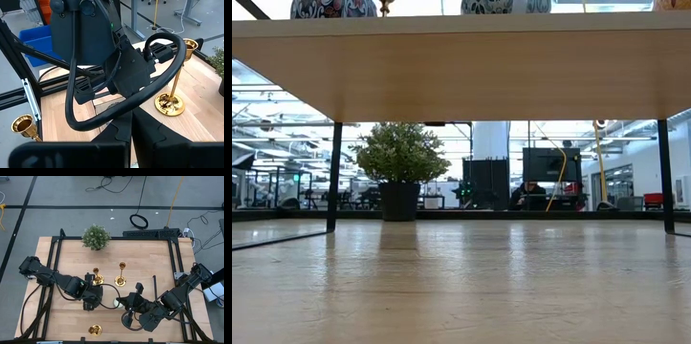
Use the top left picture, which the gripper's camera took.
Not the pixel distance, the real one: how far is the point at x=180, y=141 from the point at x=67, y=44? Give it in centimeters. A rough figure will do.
Approximately 13cm

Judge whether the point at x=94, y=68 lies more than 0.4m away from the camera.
Yes

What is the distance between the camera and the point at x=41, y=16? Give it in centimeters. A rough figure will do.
Approximately 230cm

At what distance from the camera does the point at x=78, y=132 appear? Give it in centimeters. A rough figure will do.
Approximately 48cm

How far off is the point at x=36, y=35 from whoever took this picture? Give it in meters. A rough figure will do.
Approximately 2.18m

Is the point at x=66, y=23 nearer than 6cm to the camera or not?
No

